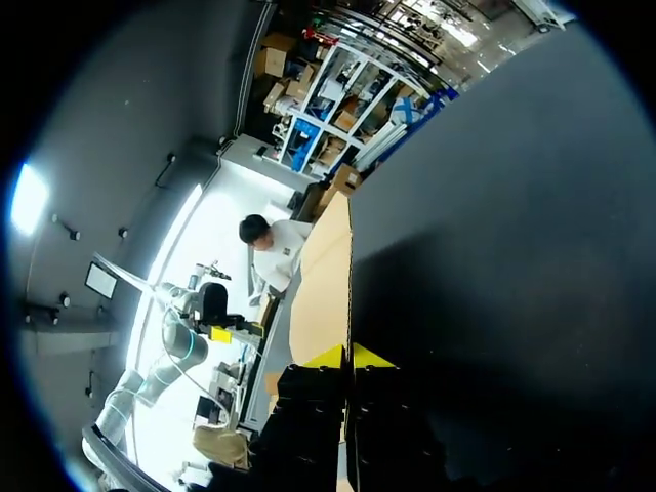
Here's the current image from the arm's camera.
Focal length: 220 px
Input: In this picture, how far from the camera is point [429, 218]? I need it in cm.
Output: 20.9 cm
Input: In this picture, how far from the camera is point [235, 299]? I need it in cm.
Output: 286.1 cm
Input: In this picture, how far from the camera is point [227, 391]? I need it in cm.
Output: 233.0 cm
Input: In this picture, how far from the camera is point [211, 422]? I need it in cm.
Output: 196.1 cm
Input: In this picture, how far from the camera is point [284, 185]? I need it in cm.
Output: 332.0 cm
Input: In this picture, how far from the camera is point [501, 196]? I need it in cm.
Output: 12.8 cm
